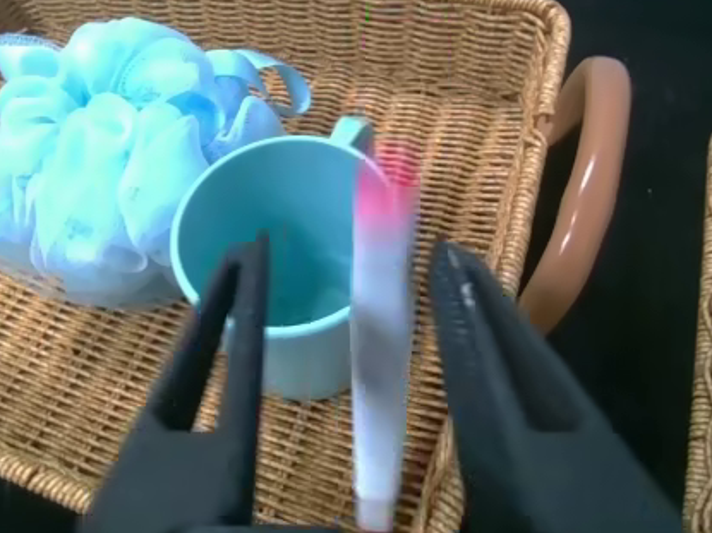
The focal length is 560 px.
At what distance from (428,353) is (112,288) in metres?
0.145

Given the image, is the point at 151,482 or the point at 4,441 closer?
the point at 151,482

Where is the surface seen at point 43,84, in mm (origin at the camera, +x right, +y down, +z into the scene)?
(-120, -70, 206)

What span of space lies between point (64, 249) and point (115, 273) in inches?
0.80

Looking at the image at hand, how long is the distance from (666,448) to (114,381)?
0.253m

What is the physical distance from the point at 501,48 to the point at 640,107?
9.4 centimetres

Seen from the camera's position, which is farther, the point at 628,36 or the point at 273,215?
the point at 628,36

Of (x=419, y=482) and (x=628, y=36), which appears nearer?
(x=419, y=482)

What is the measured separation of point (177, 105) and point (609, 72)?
15.1cm

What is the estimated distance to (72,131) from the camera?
7.83 inches

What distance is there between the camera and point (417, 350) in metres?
0.270

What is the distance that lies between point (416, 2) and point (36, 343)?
0.898ft

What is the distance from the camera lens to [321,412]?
0.839ft

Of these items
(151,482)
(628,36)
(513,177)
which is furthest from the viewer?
(628,36)

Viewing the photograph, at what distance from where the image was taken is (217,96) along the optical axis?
221 millimetres

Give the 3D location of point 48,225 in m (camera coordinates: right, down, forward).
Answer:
(-0.114, -0.015, 0.197)

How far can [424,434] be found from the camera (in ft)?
0.804

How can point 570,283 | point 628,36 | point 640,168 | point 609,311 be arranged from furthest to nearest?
point 628,36 > point 640,168 > point 609,311 > point 570,283

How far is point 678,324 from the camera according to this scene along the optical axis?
26.9cm

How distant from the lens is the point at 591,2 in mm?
387

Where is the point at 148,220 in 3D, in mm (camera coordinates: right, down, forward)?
(-74, -17, 194)

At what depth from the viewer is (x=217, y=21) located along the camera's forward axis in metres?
0.349

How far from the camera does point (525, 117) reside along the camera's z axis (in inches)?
11.07
